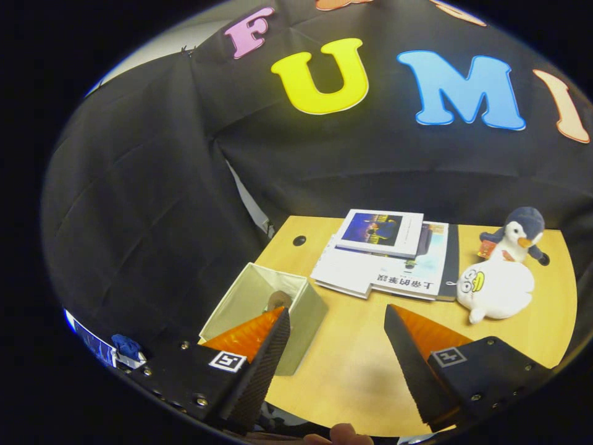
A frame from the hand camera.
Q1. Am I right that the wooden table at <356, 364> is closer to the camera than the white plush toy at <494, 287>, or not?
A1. Nope

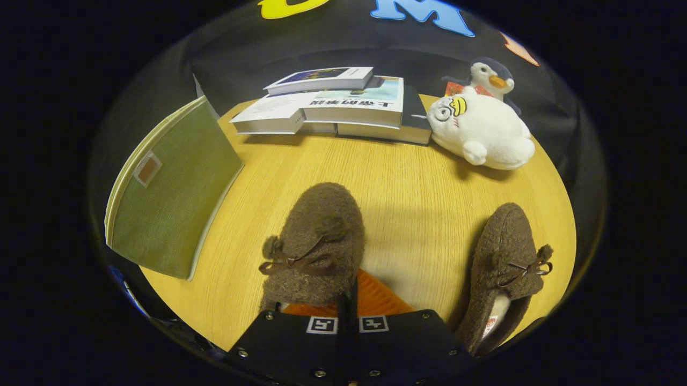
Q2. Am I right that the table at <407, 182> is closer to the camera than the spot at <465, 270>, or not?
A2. Nope

